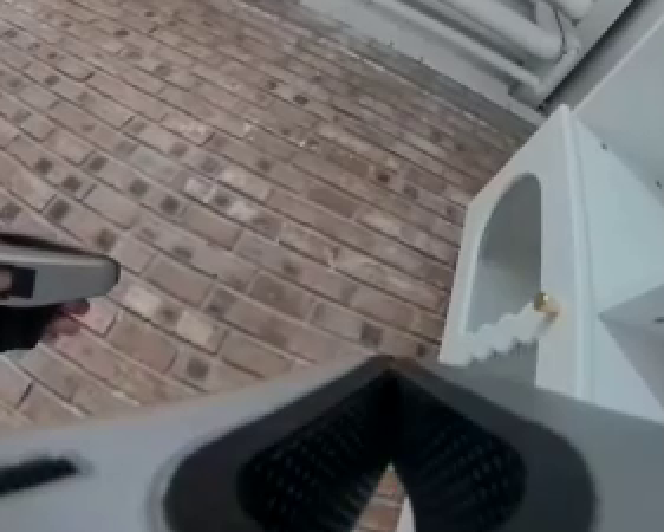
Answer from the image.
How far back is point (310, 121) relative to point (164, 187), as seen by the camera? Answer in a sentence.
With point (164, 187) set to zero depth, point (310, 121) sits at 14.7cm.
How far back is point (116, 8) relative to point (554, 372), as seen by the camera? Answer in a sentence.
With point (554, 372) set to zero depth, point (116, 8) sits at 52.6cm.
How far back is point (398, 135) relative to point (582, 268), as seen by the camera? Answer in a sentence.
With point (582, 268) set to zero depth, point (398, 135) sits at 57.5cm.
